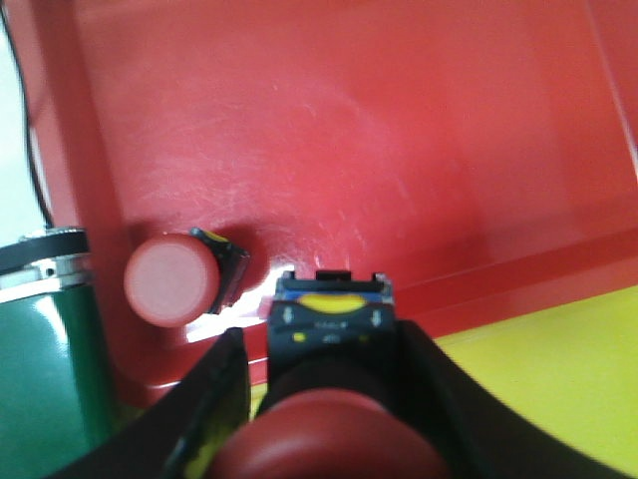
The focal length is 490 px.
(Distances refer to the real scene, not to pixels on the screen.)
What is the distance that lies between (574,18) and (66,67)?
281mm

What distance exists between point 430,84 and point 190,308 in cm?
17.9

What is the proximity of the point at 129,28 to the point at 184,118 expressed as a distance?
0.06 m

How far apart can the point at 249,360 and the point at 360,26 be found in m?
0.19

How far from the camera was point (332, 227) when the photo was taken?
10.79 inches

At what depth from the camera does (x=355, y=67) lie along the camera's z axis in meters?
0.28

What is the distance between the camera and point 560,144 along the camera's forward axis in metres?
0.27

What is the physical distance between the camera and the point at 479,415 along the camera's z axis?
75mm

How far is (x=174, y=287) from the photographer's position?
20.1 cm

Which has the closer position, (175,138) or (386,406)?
(386,406)

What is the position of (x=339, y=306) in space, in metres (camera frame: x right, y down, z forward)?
(0.005, 0.017, 0.108)

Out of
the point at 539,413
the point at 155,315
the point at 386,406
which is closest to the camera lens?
the point at 386,406

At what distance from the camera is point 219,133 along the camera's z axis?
279mm

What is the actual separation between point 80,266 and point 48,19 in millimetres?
143

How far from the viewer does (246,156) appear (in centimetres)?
27.8

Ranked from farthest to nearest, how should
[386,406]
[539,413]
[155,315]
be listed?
[539,413], [155,315], [386,406]

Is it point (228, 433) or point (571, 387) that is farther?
point (571, 387)

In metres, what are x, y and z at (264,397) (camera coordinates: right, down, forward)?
(-0.010, 0.032, 0.092)

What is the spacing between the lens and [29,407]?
20.7 centimetres

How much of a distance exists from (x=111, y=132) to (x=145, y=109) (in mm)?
23

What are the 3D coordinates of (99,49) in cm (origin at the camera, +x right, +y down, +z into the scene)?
(-12.4, -10.2, 28.4)

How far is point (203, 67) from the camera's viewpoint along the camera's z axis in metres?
0.28
